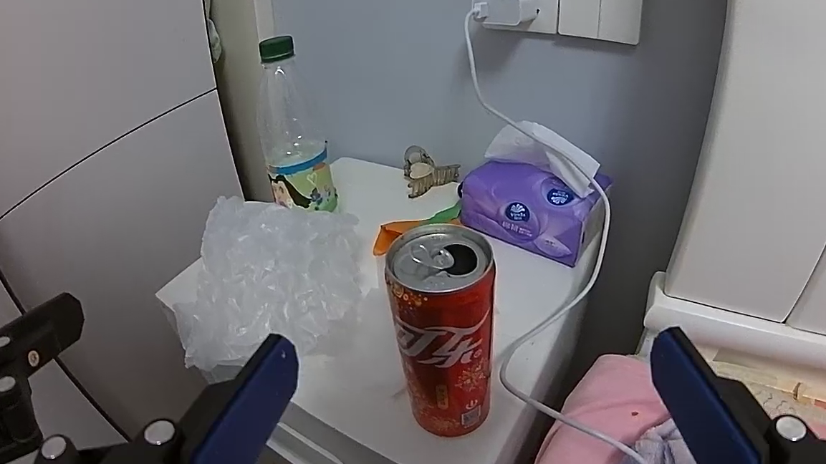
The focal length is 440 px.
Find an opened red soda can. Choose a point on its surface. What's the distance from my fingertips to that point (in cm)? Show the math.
Where the fingertips would meet: at (475, 342), depth ≈ 12.9 cm
Opened red soda can: at (445, 333), depth ≈ 21.9 cm
Forward = object depth − fingertip depth = 21.9 − 12.9 = 9.0 cm
Right of the fingertips ≈ -1.5 cm
Down from the fingertips ≈ 2.1 cm
Straight-line distance = √(forward² + right² + down²) = √(9.0² + (-1.5)² + 2.1²) = 9.4 cm
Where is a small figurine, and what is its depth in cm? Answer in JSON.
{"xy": [427, 172], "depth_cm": 53.6}
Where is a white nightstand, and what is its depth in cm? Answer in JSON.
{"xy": [348, 390], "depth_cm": 31.2}
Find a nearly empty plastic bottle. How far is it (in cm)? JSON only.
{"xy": [294, 132], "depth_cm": 38.6}
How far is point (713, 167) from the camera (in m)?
0.273
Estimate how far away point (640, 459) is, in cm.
27.3
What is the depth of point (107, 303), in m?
0.432
